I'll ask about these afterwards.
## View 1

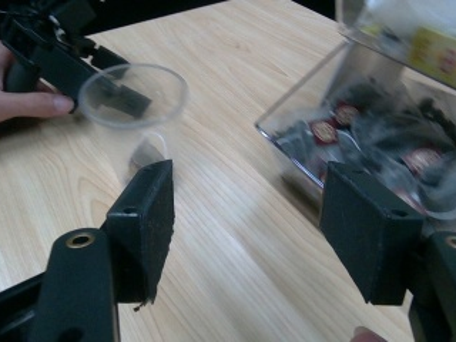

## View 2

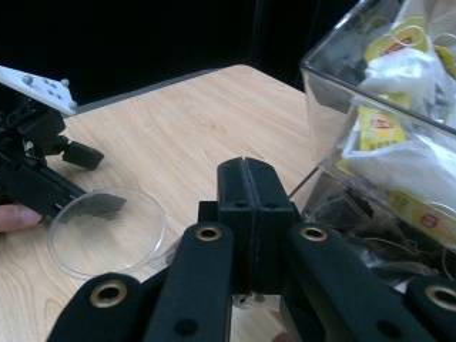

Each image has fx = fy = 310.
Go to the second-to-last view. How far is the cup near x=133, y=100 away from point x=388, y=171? approx. 18.5 centimetres
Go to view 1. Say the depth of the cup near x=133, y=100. approx. 23.6 centimetres
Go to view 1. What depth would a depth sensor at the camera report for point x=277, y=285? approx. 21.8 centimetres
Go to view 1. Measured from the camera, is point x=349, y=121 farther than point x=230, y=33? no
